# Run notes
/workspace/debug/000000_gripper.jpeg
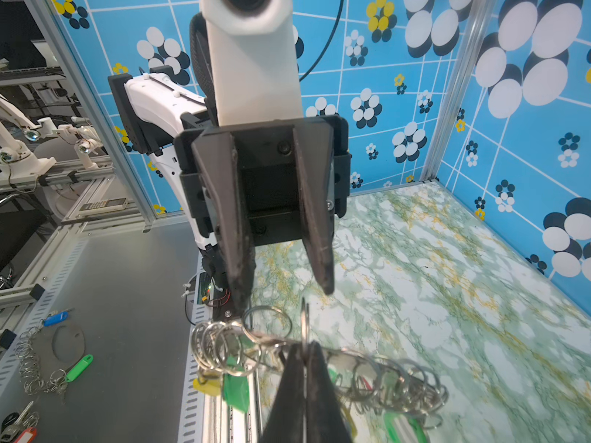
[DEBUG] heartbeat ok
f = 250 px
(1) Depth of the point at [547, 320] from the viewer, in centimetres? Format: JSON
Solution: {"answer_cm": 51.8}
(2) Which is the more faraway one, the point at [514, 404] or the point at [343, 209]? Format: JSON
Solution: {"answer": "point at [514, 404]"}
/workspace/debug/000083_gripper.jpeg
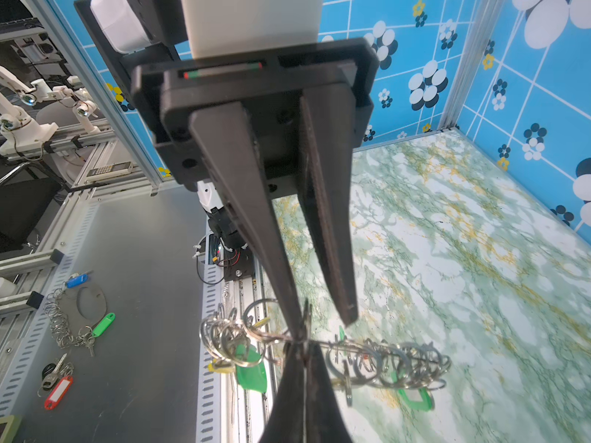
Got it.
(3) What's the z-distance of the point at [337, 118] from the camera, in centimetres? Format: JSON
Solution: {"answer_cm": 9.8}
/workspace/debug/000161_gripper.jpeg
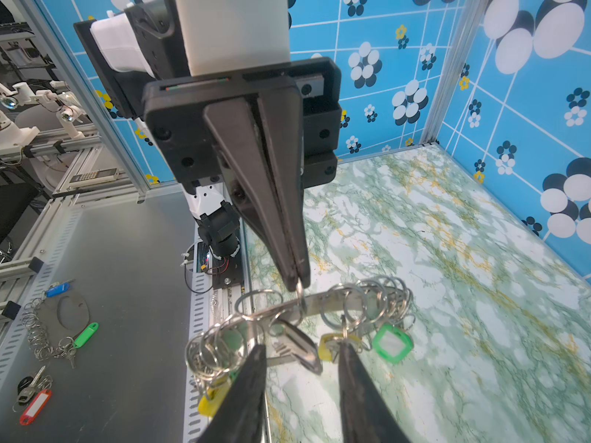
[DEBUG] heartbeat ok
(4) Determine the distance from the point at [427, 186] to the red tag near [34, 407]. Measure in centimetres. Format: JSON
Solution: {"answer_cm": 98.2}
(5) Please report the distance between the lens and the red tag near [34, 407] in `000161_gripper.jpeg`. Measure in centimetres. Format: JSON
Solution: {"answer_cm": 44.7}
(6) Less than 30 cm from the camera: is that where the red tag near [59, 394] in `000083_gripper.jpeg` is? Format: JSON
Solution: {"answer": false}
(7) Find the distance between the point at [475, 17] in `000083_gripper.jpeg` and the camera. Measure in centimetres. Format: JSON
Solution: {"answer_cm": 65.5}
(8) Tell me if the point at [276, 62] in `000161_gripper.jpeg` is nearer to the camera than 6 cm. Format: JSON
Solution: {"answer": false}
